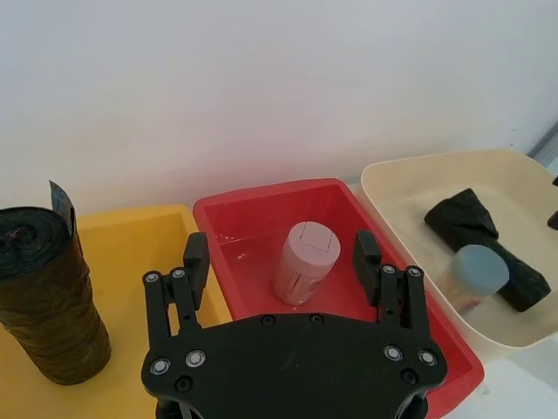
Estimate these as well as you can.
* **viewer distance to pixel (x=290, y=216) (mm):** 428
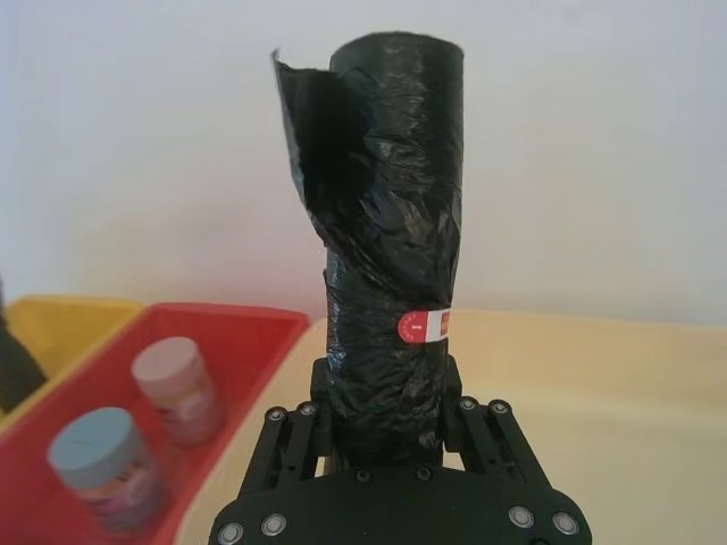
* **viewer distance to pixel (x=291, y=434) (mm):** 141
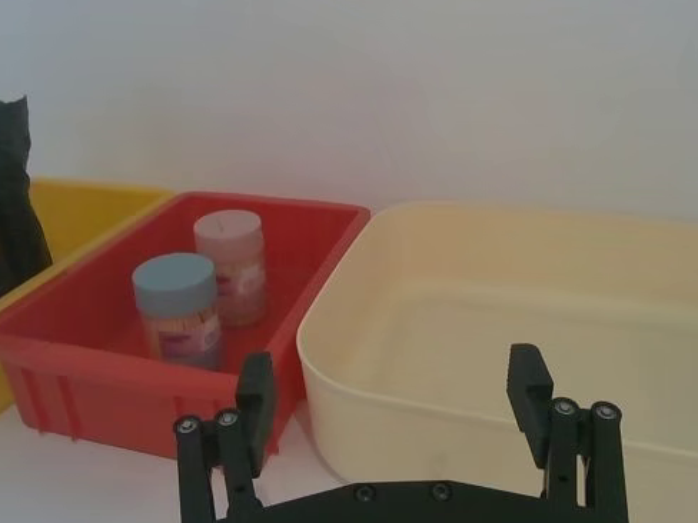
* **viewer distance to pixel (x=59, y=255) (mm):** 557
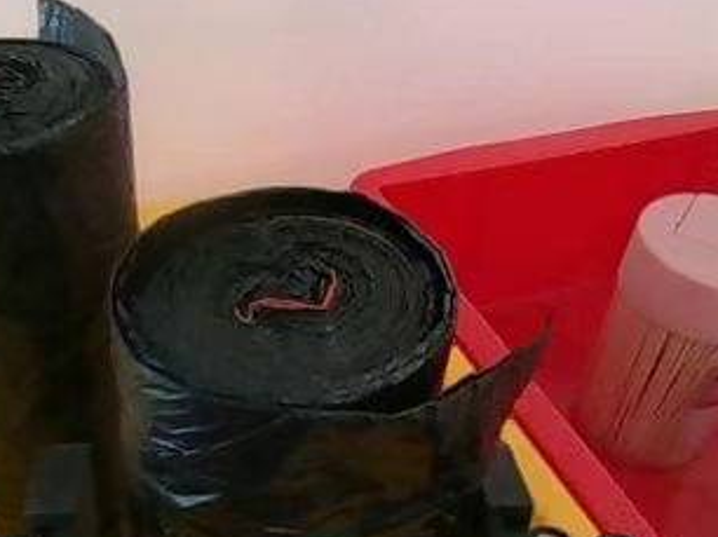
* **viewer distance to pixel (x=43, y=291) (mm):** 177
